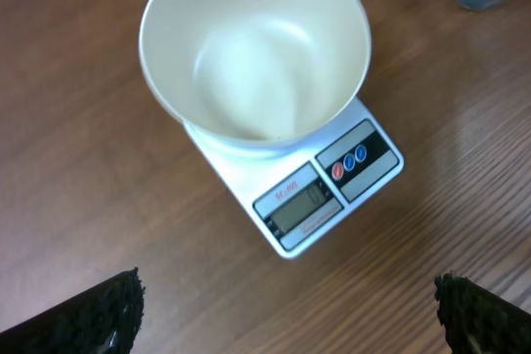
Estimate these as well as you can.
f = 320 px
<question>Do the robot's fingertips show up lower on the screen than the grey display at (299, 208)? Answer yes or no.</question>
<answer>Yes.</answer>
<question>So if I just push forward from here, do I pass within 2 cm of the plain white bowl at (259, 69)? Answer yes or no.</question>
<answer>No</answer>
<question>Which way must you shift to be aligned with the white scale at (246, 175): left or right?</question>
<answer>Left, no doubt.</answer>
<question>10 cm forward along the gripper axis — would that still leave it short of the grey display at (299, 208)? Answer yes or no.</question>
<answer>Yes</answer>
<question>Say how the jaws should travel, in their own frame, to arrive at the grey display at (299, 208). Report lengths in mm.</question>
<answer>Go 2 mm right, 82 mm down and 180 mm forward.</answer>
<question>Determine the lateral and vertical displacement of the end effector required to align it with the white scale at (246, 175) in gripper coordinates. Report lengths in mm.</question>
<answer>The sideways and vertical offset from the gripper's axis to the white scale at (246, 175) is 47 mm left and 54 mm down.</answer>
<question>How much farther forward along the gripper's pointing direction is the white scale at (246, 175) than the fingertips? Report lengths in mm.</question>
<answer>It's 192 mm.</answer>
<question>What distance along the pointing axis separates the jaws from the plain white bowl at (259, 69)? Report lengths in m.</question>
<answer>Estimated 0.240 m.</answer>
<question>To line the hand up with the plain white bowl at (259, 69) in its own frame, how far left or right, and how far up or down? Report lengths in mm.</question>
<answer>You'd move 36 mm left and 32 mm up.</answer>
